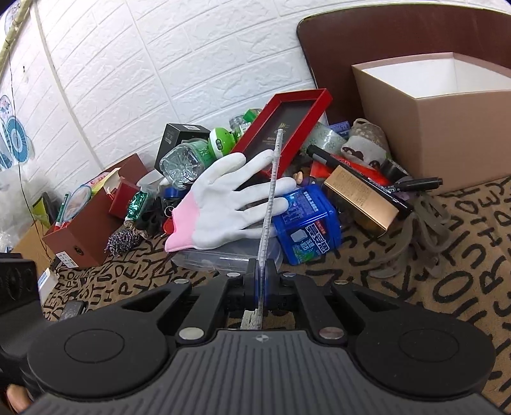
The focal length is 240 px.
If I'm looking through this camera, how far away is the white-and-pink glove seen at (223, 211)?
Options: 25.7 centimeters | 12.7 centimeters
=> 25.7 centimeters
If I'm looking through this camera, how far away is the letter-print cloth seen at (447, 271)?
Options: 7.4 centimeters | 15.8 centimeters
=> 15.8 centimeters
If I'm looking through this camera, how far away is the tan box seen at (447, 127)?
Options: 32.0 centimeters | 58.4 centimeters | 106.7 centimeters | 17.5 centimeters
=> 17.5 centimeters
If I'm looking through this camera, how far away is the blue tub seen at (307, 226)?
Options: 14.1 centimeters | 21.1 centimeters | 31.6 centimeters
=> 21.1 centimeters
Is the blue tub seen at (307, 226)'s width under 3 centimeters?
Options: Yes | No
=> No
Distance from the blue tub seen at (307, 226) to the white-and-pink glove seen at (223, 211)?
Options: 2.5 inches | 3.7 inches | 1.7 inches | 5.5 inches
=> 3.7 inches
